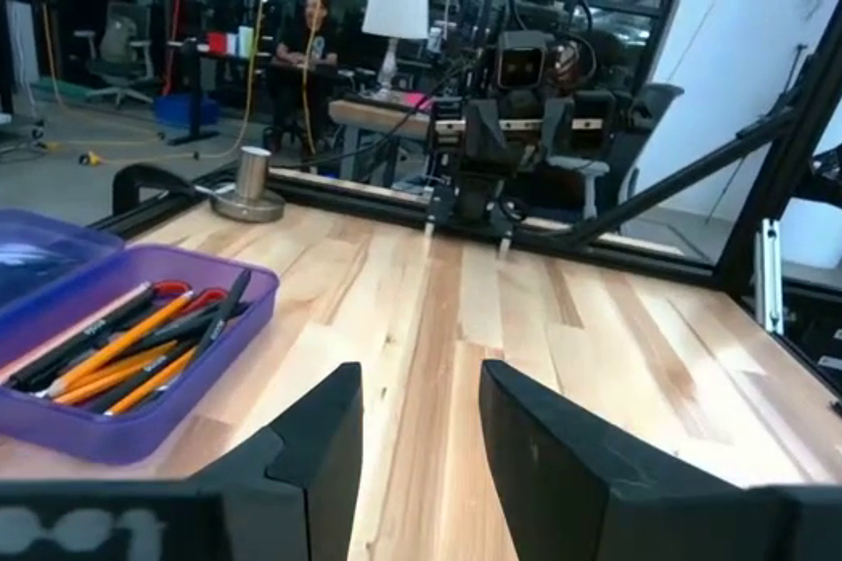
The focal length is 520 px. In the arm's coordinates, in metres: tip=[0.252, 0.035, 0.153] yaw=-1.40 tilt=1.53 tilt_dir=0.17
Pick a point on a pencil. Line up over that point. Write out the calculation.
Pencil: pixel (92, 364)
Where the gripper would land: below the image
Gap right in the image: about -0.175 m
Gap up in the image: about 0.194 m
Image right, in the arm's axes = (cos(yaw), sin(yaw)) = (cos(-1.40), sin(-1.40)) = (0.170, -0.985)
Image up, in the arm's axes = (-sin(yaw), cos(yaw)) = (0.985, 0.170)
Move = gap right * image right + gap up * image up = -0.175 * (0.170, -0.985) + 0.194 * (0.985, 0.170) = (0.161, 0.205) m
Target = tip + move = (0.252, 0.035) + (0.161, 0.205) = (0.413, 0.240) m
Length of the move = sqrt(0.161^2 + 0.205^2) = 0.261 m
Already lined up (within 0.02 m)? 0.261 >= 0.02, so no
